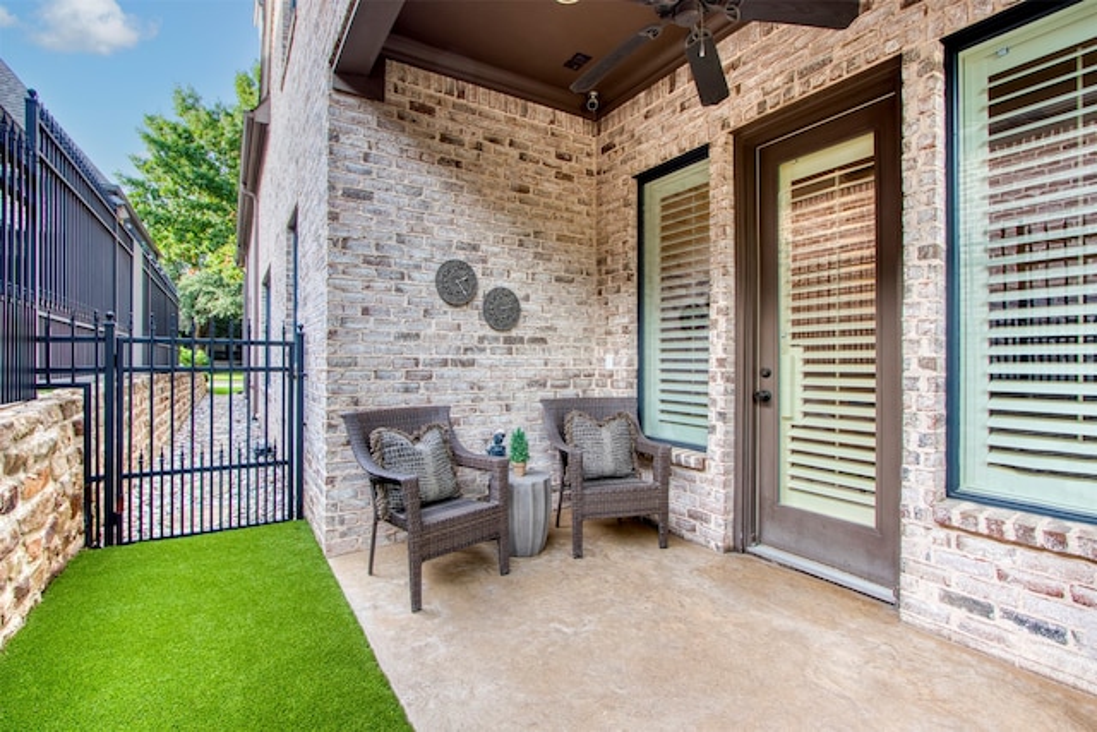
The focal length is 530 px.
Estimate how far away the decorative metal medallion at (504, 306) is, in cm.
407.8
